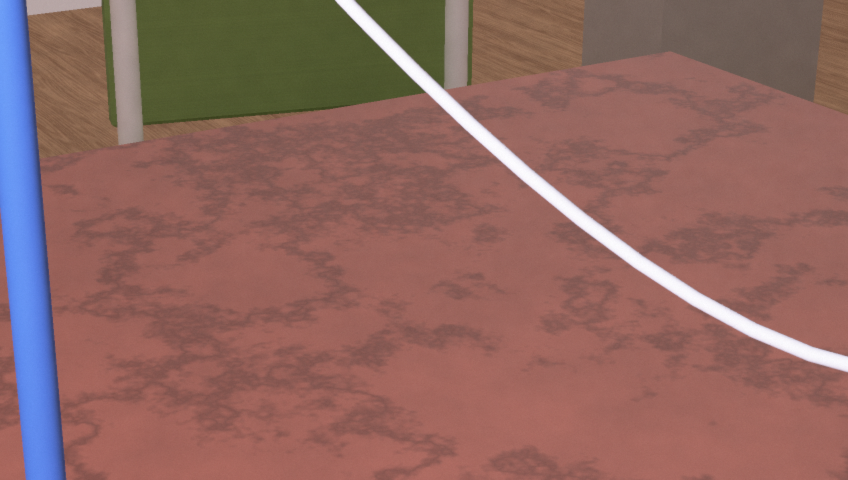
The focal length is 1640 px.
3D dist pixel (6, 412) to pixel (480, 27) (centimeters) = 381.0
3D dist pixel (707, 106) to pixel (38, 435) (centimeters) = 77.0
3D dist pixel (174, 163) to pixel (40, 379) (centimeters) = 57.0
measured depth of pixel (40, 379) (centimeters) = 50.3
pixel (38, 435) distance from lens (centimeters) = 51.0
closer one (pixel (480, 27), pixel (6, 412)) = pixel (6, 412)
